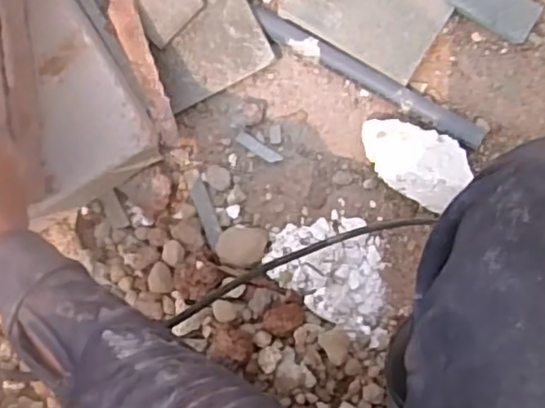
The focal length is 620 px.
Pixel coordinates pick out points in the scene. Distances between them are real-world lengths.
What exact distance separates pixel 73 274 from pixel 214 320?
248mm

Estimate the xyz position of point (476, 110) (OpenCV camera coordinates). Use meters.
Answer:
(0.209, -0.096, 0.619)

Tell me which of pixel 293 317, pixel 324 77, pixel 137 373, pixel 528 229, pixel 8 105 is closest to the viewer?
pixel 528 229

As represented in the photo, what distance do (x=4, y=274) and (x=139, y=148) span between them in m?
0.24

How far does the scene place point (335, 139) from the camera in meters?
0.64

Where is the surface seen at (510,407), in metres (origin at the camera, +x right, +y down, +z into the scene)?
(0.076, 0.065, 0.196)

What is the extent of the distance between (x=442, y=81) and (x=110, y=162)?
0.34 metres

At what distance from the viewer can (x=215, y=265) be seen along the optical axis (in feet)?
1.95

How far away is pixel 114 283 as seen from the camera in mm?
622

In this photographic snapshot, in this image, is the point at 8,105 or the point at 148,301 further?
the point at 148,301

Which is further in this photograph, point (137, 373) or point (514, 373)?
point (137, 373)

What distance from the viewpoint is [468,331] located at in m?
0.20

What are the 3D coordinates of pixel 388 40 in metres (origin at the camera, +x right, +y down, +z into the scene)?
(0.118, -0.166, 0.618)

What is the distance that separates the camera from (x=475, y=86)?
62.5 centimetres

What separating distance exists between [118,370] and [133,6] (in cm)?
39.5

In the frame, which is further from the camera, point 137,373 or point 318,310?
point 318,310

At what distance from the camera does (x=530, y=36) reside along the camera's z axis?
624 mm

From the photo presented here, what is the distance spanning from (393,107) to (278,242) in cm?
18.1

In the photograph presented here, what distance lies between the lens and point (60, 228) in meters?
0.63

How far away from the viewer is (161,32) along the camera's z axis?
62.6cm

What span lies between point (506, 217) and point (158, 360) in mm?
209

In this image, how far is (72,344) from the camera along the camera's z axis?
34.2 centimetres

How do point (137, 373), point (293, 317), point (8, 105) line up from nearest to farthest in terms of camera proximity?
point (137, 373)
point (8, 105)
point (293, 317)
